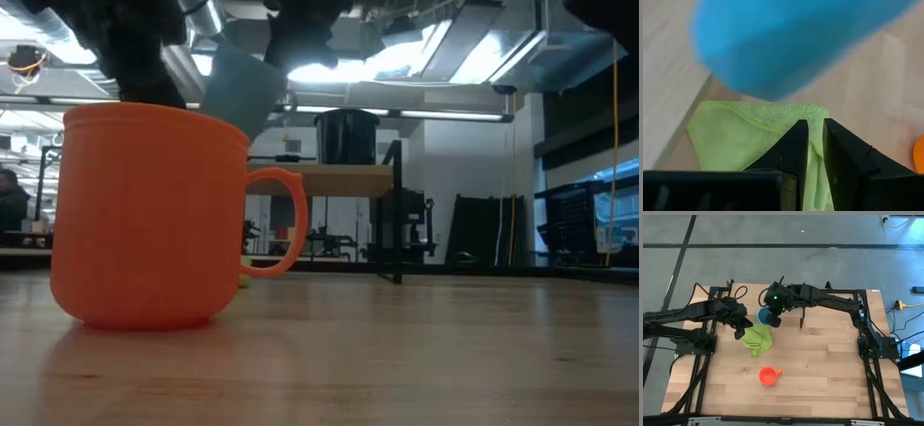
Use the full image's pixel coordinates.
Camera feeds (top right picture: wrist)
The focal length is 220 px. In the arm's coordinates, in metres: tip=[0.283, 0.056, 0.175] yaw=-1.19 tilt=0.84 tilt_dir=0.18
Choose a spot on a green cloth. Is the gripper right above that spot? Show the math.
Green cloth: pixel (752, 139)
Where the gripper would land: (773, 172)
Error right in the picture ~ -0.029 m
Error up in the picture ~ 0.036 m
Picture right, in the arm's axes = (cos(yaw), sin(yaw)) = (cos(-1.19), sin(-1.19)) = (0.372, -0.928)
Picture up, in the arm's axes = (-sin(yaw), cos(yaw)) = (0.928, 0.372)
Move = error right * picture right + error up * picture up = -0.029 * (0.372, -0.928) + 0.036 * (0.928, 0.372) = (0.023, 0.040) m
Goal = tip + move = (0.283, 0.056) + (0.023, 0.040) = (0.306, 0.096) m
Length of the move = sqrt(0.023**2 + 0.040**2) = 0.046 m
Lined up (within 0.02 m)? 0.046 >= 0.02, so no
